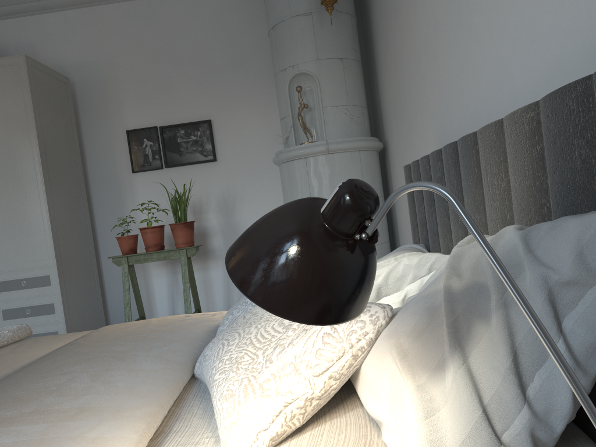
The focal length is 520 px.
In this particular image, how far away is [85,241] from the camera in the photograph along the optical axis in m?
3.91

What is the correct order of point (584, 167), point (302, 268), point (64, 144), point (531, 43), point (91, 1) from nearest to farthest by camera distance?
point (302, 268), point (584, 167), point (531, 43), point (64, 144), point (91, 1)

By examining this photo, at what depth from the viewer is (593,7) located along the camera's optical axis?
3.14 feet

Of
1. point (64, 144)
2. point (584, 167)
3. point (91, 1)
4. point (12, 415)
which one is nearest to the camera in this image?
point (584, 167)

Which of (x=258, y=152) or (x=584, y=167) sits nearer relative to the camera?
(x=584, y=167)

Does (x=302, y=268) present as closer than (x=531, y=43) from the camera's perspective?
Yes

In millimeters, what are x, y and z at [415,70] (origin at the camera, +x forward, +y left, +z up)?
(2458, -559, 773)

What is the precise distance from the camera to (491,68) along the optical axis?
4.91 ft

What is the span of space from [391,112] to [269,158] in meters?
1.19

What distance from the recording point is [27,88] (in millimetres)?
3392

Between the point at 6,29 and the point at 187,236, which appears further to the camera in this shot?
the point at 6,29

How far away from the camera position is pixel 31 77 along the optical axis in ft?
11.2

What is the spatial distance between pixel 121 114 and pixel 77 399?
137 inches

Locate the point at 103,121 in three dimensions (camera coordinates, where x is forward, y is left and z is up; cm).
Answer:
(413, 156, 89)

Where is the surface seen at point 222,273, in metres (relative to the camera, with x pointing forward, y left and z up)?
(4.15, 0.61, -0.33)

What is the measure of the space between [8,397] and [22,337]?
113 centimetres

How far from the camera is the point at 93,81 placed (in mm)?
4122

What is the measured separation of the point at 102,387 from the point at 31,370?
312mm

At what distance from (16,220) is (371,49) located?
2728 mm

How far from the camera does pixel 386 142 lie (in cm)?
364

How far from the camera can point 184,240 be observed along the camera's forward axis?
11.9 feet

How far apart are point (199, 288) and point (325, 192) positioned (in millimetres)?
1472

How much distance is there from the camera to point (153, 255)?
366 centimetres
